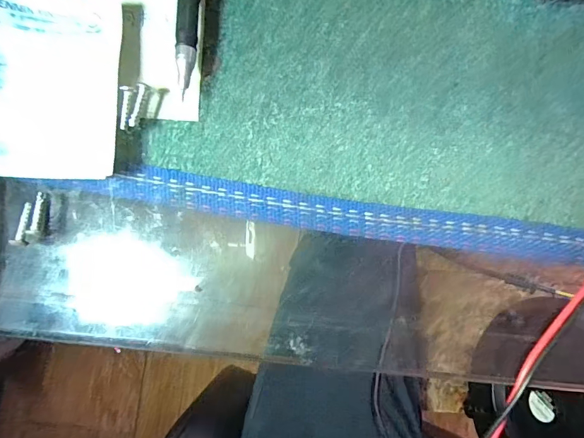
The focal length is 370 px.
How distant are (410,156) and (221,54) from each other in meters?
0.09

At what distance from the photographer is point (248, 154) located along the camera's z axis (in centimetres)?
15.1

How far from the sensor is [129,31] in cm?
14.6

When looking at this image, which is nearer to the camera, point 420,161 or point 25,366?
point 420,161

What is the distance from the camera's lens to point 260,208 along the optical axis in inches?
5.97

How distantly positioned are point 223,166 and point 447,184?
0.09m

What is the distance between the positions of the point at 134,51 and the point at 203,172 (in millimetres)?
54

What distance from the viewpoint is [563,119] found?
0.15 metres

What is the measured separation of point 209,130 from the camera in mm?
150

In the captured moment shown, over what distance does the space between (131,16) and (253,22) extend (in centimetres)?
4.8

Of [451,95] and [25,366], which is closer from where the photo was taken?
[451,95]

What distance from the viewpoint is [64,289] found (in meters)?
0.21

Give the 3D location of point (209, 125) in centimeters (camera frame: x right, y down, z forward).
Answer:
(-3.3, -3.8, 15.0)

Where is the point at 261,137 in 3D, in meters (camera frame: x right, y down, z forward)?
(-0.012, -0.033, 0.150)

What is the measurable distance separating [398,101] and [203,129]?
0.264 ft

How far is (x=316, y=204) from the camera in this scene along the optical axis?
0.15m

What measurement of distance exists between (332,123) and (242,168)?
0.04 meters

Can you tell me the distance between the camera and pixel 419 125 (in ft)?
0.50

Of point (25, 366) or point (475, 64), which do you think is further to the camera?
point (25, 366)

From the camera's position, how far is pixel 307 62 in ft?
0.50

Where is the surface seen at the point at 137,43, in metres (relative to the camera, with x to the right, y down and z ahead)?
(-0.062, -0.070, 0.148)
